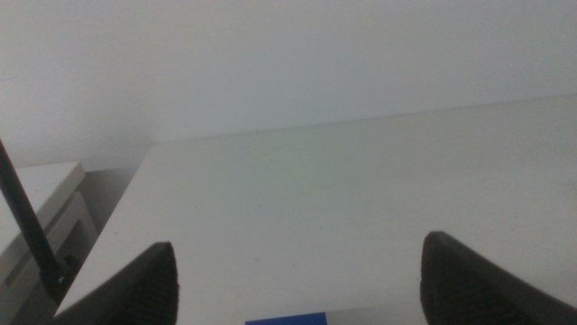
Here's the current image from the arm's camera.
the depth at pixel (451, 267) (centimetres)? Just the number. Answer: 9.8
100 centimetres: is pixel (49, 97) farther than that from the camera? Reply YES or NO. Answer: NO
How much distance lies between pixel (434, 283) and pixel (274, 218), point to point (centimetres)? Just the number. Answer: 34.0
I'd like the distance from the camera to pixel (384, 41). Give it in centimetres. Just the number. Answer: 58.7
